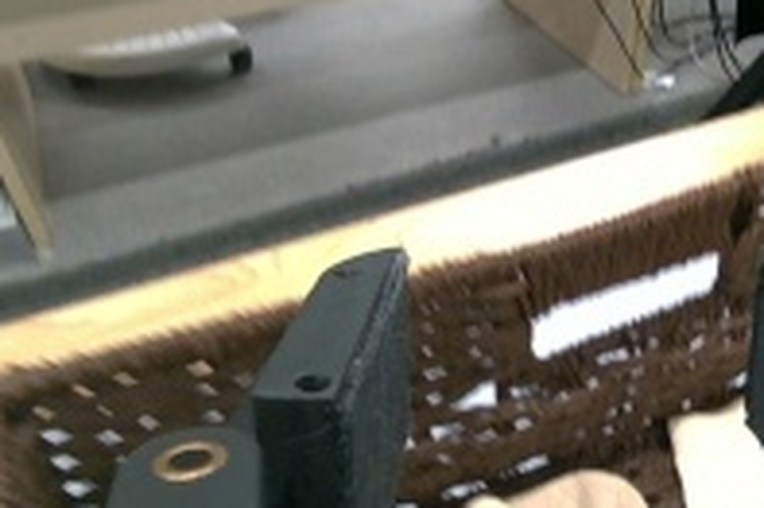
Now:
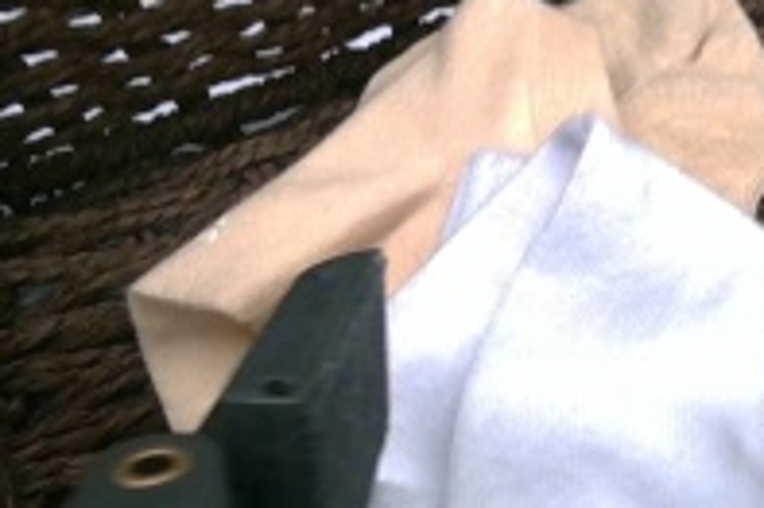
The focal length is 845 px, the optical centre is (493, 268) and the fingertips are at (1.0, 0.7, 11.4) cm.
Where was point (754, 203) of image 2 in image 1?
out of view
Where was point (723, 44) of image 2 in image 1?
out of view
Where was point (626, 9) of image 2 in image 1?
[569, 497]
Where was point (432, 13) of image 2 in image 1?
[446, 493]
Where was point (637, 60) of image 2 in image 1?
out of view
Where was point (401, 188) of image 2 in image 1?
out of view
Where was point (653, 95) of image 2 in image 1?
out of view
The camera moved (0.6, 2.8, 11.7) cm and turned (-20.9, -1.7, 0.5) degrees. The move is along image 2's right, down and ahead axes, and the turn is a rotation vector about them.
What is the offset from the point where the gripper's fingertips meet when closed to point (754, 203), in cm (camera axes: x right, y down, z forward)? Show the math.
In image 1: out of view, so can't triangulate
Depth by eye: about 16.9 cm
Right of the camera = (x - centre x) * depth / focal length = (754 - 493) * 16.9 / 845 = 5.2 cm
Down from the camera = (y - centre y) * depth / focal length = (203 - 268) * 16.9 / 845 = -1.3 cm
From the fingertips = (right, down, depth) - fingertips = (5.2, -1.3, 16.9) - (1.0, 0.7, 11.4) = (4.2, -2.0, 5.5) cm
Between the fingers? no
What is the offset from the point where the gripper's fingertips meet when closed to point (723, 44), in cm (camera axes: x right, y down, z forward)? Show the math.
In image 1: out of view, so can't triangulate
Depth by eye: about 18.4 cm
Right of the camera = (x - centre x) * depth / focal length = (723 - 493) * 18.4 / 845 = 5.0 cm
Down from the camera = (y - centre y) * depth / focal length = (44 - 268) * 18.4 / 845 = -4.9 cm
From the fingertips = (right, down, depth) - fingertips = (5.0, -4.9, 18.4) - (1.0, 0.7, 11.4) = (4.0, -5.6, 7.0) cm
Between the fingers? no
